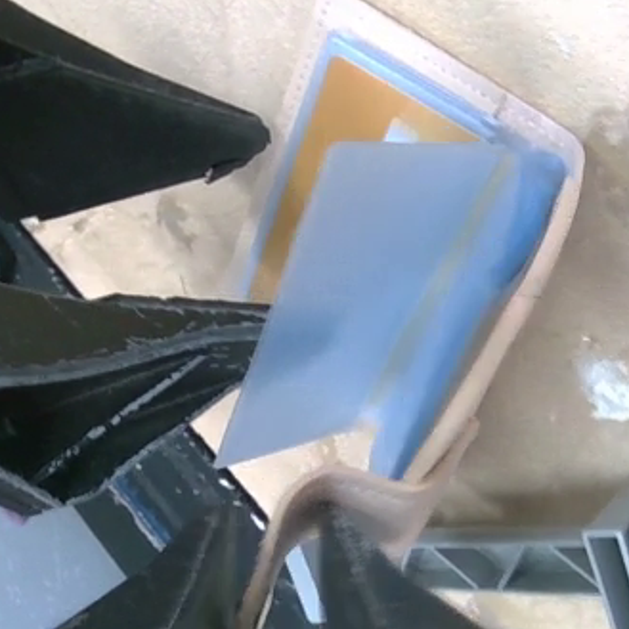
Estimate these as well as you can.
gripper axis vs the thin tan credit card @ (x=356, y=106): inside 0.6 inches? Yes or no?
No.
Let me know the depth of the thin tan credit card @ (x=356, y=106).
~7.9 inches.
